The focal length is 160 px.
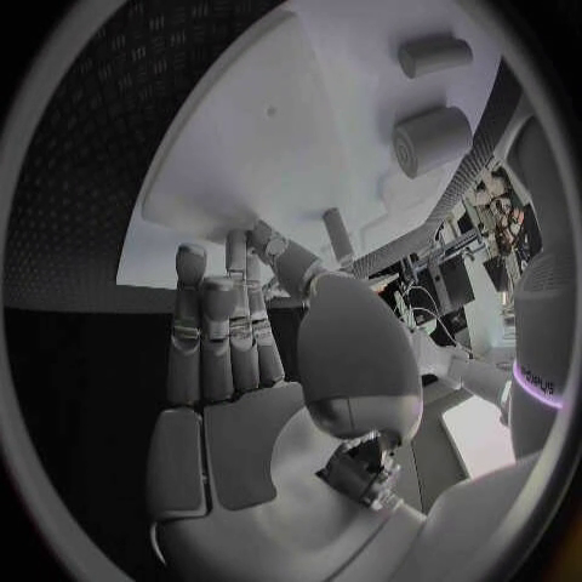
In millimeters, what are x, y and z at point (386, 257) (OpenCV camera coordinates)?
(328, -86, 476)

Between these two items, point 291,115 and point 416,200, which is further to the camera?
point 416,200

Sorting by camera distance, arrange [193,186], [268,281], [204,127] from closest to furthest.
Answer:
[204,127] → [193,186] → [268,281]

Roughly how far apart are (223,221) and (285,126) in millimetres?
65

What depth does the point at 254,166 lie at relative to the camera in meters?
0.080

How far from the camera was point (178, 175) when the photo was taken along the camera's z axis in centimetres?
6.3

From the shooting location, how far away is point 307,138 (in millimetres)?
76

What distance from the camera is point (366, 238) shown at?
10.01 inches

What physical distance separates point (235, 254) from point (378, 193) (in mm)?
151

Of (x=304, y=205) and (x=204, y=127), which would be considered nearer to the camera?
(x=204, y=127)

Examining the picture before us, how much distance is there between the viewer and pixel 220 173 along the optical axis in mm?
75

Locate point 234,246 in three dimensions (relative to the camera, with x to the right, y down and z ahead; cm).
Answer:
(-3.8, -2.6, 11.5)

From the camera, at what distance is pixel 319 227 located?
168 mm

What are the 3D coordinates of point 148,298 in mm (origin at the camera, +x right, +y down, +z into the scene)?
(-192, 10, 180)

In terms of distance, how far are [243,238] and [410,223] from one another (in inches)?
12.47

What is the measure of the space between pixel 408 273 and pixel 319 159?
1.451m

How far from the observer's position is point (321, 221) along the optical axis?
158 millimetres

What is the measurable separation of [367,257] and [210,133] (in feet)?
1.379

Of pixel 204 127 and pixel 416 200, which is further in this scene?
pixel 416 200

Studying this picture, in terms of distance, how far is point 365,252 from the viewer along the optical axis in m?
0.338

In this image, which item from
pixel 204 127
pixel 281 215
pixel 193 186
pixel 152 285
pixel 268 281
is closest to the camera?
pixel 204 127

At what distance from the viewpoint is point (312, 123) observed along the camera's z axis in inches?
2.68

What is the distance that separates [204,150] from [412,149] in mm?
120
